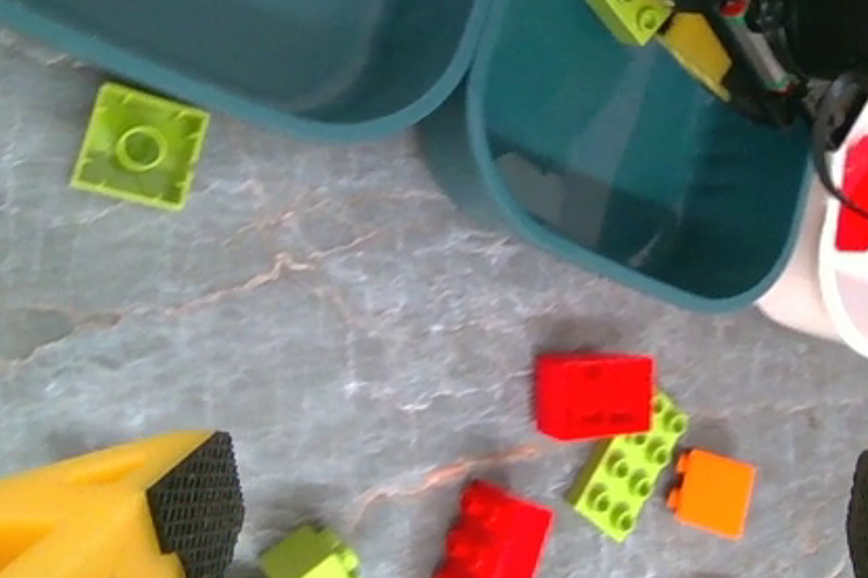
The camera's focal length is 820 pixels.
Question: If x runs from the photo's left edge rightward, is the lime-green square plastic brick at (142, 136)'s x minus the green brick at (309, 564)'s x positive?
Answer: no

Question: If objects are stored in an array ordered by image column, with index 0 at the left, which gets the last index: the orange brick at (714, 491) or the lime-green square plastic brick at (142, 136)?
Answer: the orange brick

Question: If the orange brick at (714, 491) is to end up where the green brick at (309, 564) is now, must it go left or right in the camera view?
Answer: left

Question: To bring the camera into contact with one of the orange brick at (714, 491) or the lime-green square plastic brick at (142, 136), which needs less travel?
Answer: the lime-green square plastic brick

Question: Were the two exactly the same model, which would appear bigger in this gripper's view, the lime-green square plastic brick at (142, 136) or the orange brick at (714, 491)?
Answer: the lime-green square plastic brick

